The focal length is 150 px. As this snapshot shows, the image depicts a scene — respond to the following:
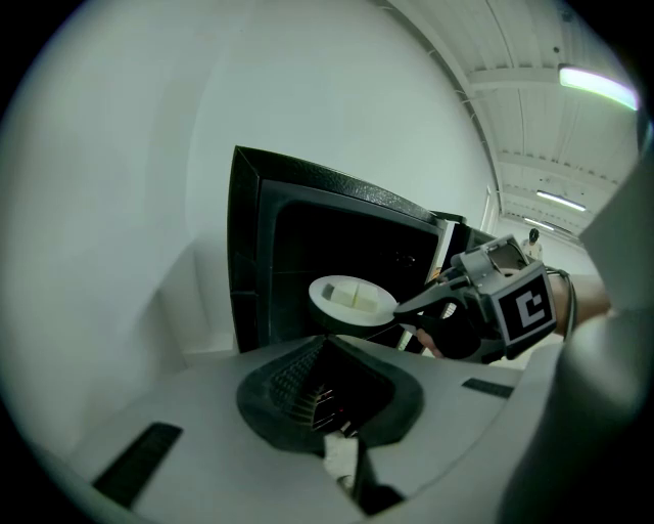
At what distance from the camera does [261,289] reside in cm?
12.1

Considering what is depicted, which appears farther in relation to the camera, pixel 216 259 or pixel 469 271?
pixel 216 259

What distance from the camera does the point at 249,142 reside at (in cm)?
40.7

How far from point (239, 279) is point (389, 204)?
17.1 cm

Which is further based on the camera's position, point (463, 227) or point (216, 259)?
point (216, 259)

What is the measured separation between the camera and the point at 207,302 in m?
0.521

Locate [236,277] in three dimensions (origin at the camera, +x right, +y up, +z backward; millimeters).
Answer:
(-69, -12, -108)

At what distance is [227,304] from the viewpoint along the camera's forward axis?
1.861 feet

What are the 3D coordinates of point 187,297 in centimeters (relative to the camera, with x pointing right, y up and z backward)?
(-53.5, -13.6, -46.5)

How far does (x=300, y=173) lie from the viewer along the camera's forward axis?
10.7cm

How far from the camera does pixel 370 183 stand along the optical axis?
14.2cm

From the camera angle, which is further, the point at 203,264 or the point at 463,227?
the point at 203,264

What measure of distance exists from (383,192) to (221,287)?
24.83 inches

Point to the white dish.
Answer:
[352, 299]

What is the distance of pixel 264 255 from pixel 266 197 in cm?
4.3

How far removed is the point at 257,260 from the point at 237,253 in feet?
0.051

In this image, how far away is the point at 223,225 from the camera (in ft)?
1.526

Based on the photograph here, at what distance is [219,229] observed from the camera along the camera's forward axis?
18.22 inches
